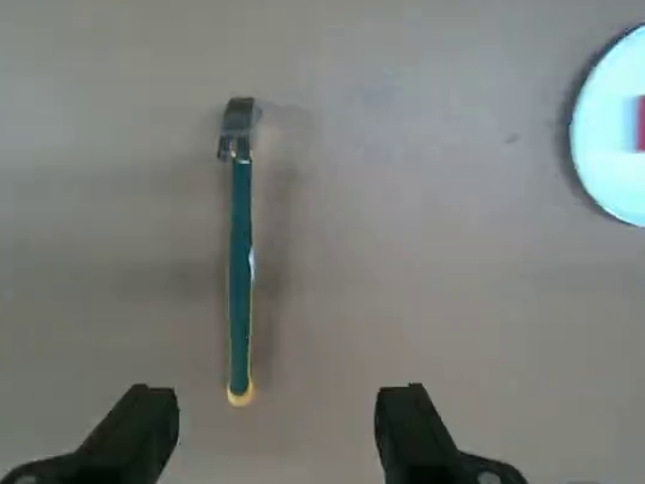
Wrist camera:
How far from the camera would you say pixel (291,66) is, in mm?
Around 413 millimetres.
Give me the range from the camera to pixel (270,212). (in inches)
Around 17.2 inches.
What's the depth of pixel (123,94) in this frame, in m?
Around 0.412 metres.
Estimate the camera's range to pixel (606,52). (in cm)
Around 42.0 centimetres.
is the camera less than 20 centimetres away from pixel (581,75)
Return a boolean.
False
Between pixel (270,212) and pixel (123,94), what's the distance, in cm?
Around 16.8 centimetres.
